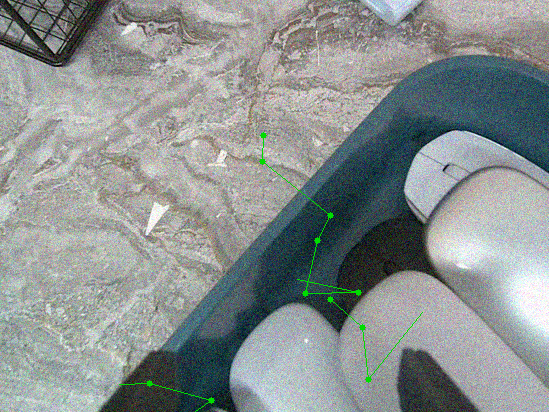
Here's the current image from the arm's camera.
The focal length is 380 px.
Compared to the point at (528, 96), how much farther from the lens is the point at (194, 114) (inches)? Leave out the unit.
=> 3
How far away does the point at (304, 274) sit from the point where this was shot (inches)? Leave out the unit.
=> 8
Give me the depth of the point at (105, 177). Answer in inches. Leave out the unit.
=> 10
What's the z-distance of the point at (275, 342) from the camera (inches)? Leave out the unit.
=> 7
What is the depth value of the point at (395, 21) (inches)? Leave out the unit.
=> 9
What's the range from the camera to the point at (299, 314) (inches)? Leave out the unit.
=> 8
